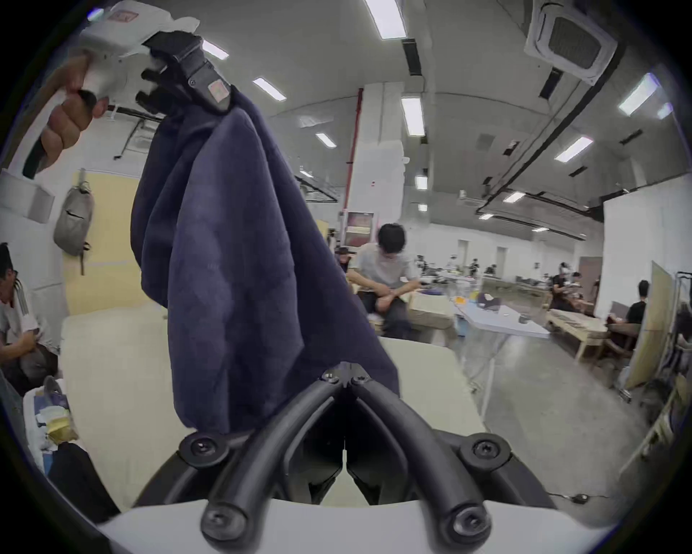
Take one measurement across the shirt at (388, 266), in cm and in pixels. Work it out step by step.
Physical span ≈ 51.4 cm
Edges: (357, 252), (415, 278)
Span in pixels = sqrt((415 - 357)^2 + (278 - 252)^2) = 64 px
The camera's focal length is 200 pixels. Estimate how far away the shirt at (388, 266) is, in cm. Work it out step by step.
Depth = focal length * physical span / span in pixels = 200 * 51.4 / 64 = 160.6 cm
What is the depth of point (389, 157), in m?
3.86
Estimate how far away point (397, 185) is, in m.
3.93
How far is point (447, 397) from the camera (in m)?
0.57
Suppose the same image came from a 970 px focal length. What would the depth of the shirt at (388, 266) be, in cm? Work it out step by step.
Depth = focal length * physical span / span in pixels = 970 * 51.4 / 64 = 779.0 cm
